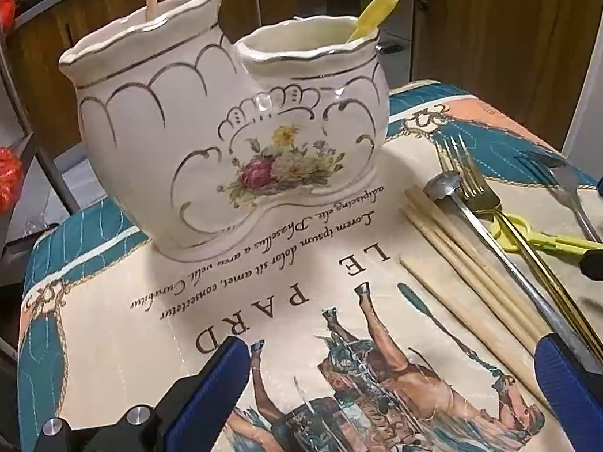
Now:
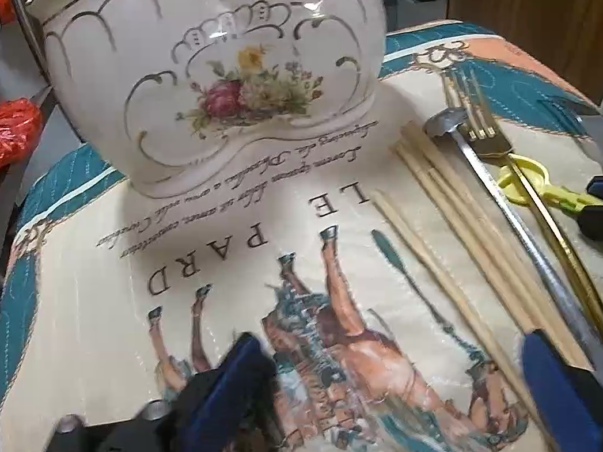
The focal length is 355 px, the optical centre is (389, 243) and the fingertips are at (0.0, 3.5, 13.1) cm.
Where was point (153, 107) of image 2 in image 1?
[198, 180]
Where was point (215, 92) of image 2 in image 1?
[251, 166]
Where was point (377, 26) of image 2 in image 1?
[384, 103]
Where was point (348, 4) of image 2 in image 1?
[366, 88]
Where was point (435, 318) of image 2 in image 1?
[461, 348]
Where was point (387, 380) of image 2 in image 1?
[433, 401]
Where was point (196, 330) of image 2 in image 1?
[257, 381]
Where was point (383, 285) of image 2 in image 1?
[415, 327]
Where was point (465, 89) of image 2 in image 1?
[455, 153]
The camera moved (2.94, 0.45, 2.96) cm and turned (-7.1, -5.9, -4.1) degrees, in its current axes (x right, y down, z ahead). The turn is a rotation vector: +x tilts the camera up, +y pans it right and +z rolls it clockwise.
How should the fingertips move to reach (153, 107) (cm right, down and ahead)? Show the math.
Same point in image 1: (198, 180)
Lens distortion: too large to triangulate
Depth ≈ 11.4 cm
Right of the camera ≈ -9.7 cm
Down from the camera ≈ -5.6 cm
From the fingertips = (right, down, depth) - fingertips = (-9.7, -5.6, 11.4) - (0.0, 3.5, 13.1) = (-9.7, -9.1, -1.7) cm
Would the fingertips close on that exact spot? no
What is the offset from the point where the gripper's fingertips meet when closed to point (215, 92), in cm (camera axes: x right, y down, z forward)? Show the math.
Same point in image 1: (251, 166)
Lens distortion: too large to triangulate
Depth ≈ 13.2 cm
Right of the camera ≈ -7.7 cm
Down from the camera ≈ -6.6 cm
From the fingertips = (right, down, depth) - fingertips = (-7.7, -6.6, 13.2) - (0.0, 3.5, 13.1) = (-7.7, -10.1, 0.1) cm
Would the fingertips close on that exact spot? no
